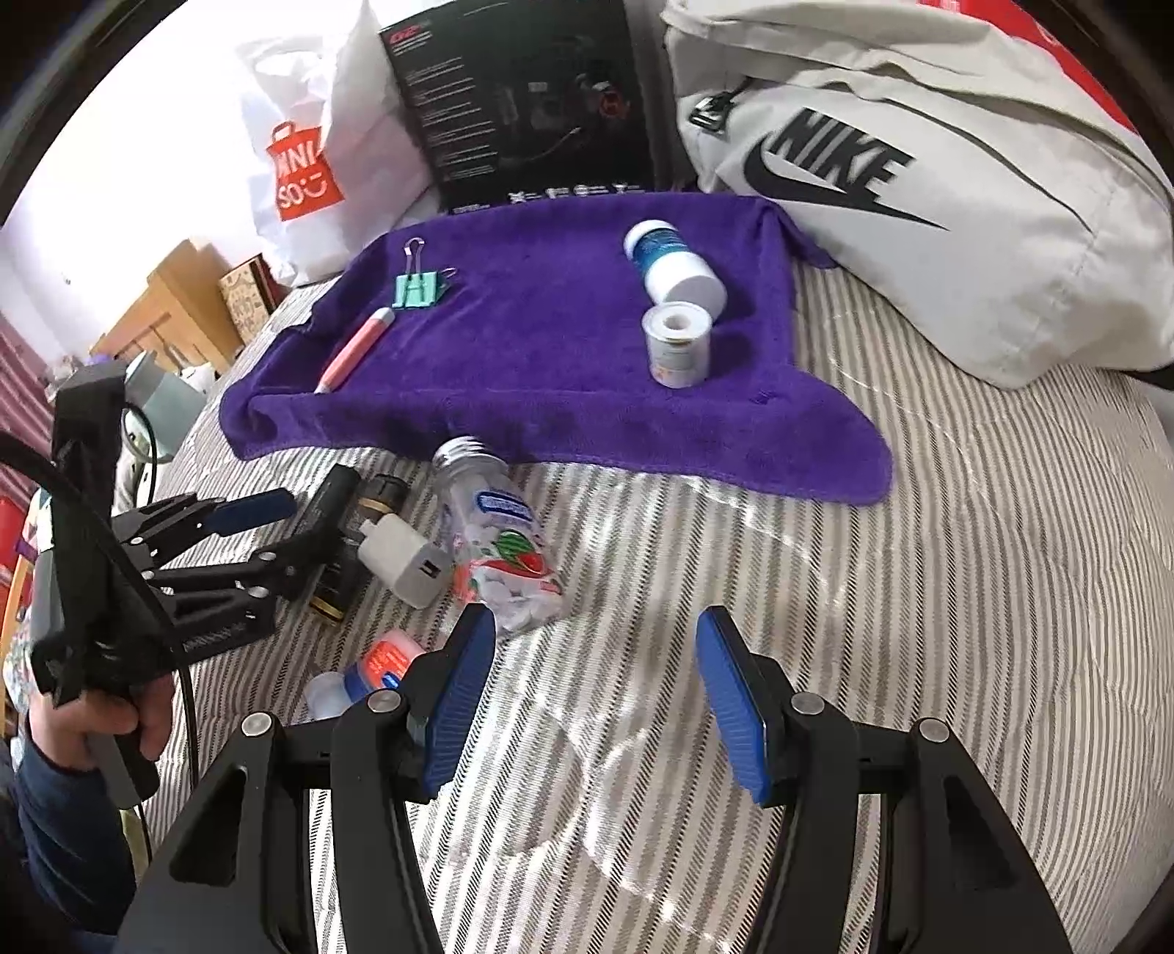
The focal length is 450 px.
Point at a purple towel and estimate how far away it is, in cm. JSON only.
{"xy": [532, 359], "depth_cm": 23.7}
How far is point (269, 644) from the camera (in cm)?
18.2
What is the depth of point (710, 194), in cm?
24.9
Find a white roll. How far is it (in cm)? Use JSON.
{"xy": [674, 329], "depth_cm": 19.0}
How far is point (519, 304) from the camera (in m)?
0.267
